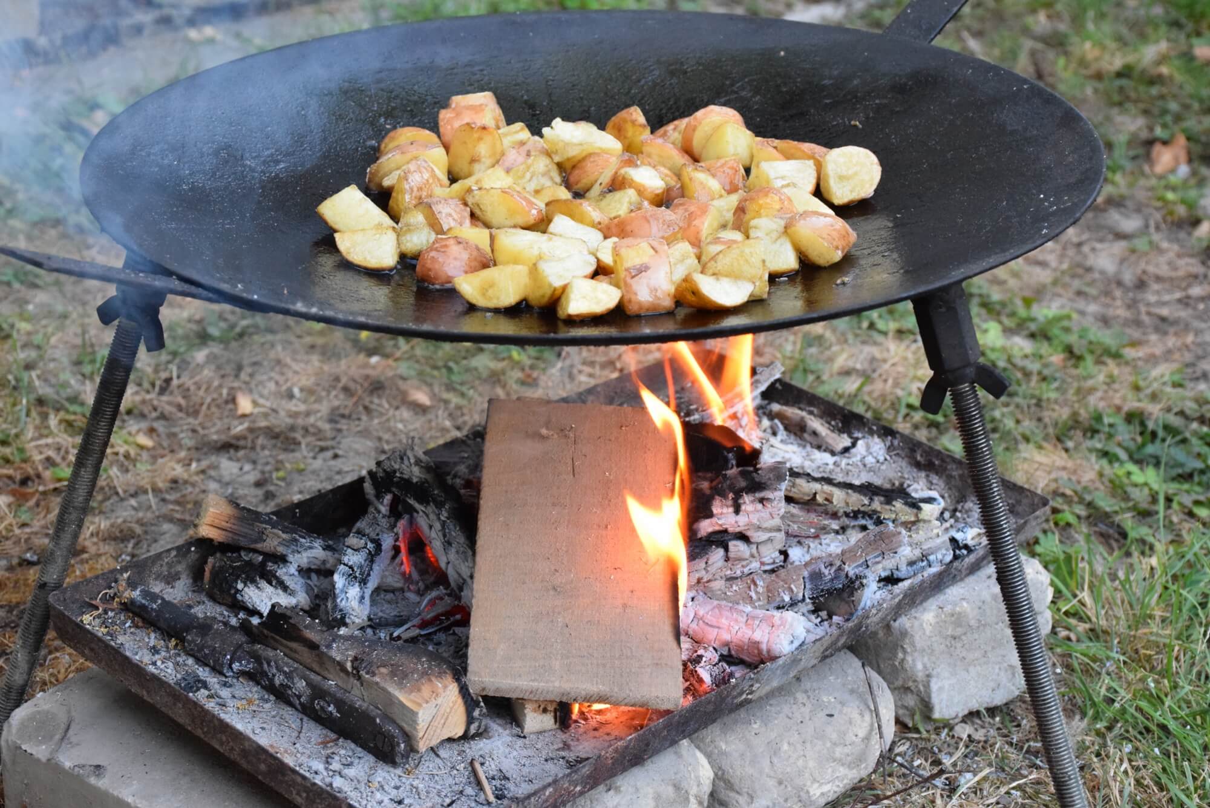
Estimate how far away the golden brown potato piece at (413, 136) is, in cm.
109.8
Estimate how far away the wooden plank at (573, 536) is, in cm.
101.9
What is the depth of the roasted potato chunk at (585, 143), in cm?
109.9
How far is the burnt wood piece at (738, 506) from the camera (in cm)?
109.3
